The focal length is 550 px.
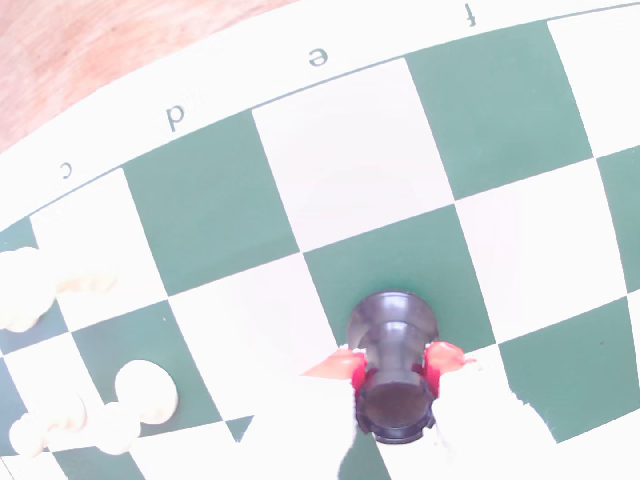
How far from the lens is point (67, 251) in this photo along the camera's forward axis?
0.451ft

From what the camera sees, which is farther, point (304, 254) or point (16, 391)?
point (16, 391)

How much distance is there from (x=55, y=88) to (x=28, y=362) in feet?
0.279

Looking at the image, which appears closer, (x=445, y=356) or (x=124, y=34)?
(x=445, y=356)

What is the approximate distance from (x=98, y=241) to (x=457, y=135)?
96mm

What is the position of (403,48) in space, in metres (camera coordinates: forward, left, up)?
(0.119, -0.018, 0.044)

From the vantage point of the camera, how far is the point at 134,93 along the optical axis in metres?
0.128

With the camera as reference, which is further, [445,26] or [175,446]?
[175,446]

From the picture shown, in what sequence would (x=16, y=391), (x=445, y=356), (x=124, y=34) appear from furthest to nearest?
1. (x=16, y=391)
2. (x=124, y=34)
3. (x=445, y=356)

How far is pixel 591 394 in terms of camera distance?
128 mm

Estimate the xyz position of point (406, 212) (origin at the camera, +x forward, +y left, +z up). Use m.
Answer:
(0.126, -0.020, 0.006)

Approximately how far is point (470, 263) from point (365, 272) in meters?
0.025

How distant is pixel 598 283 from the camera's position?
0.123 meters

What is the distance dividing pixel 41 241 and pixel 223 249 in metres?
0.059

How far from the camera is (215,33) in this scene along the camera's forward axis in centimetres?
12.3

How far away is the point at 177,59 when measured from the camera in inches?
4.94

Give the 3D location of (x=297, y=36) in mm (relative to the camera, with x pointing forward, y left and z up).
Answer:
(121, 6, 48)

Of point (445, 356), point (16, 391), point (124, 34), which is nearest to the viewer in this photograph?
point (445, 356)

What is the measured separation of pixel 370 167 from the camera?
0.409 ft

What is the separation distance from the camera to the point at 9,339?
0.147m

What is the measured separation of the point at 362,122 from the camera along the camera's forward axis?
12.3 cm

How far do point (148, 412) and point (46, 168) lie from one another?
0.074 meters

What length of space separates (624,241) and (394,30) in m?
0.077
